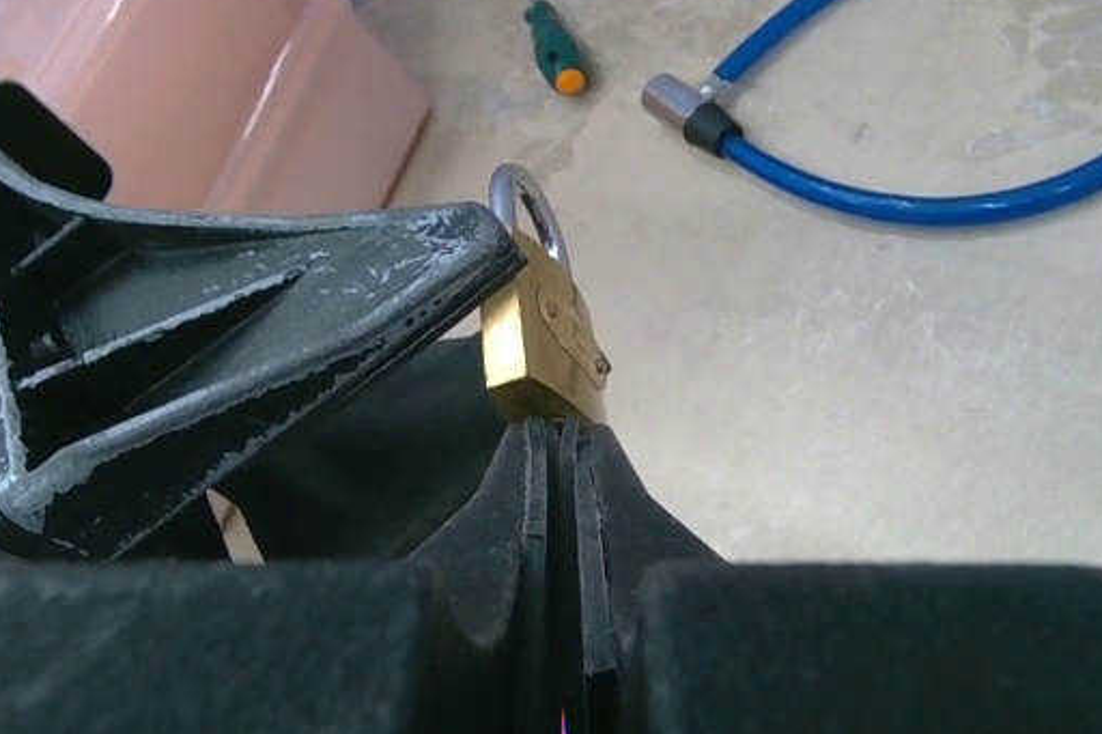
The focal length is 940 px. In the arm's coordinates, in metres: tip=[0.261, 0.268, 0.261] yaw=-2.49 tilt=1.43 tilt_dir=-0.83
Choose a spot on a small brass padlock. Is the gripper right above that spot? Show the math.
Small brass padlock: pixel (545, 360)
Spot straight below the gripper: (566, 421)
Error right in the image: about 0.000 m
Error up in the image: about 0.009 m
Image right, in the arm's axes = (cos(yaw), sin(yaw)) = (cos(-2.49), sin(-2.49)) = (-0.795, -0.606)
Image up, in the arm's axes = (-sin(yaw), cos(yaw)) = (0.606, -0.795)
Move = error right * image right + error up * image up = 0.000 * (-0.795, -0.606) + 0.009 * (0.606, -0.795) = (0.005, -0.007) m
Goal = tip + move = (0.261, 0.268) + (0.005, -0.007) = (0.266, 0.261) m
Length of the move = sqrt(0.005^2 + (-0.007)^2) = 0.009 m
Lined up (within 0.02 m)? 0.009 < 0.02, so yes
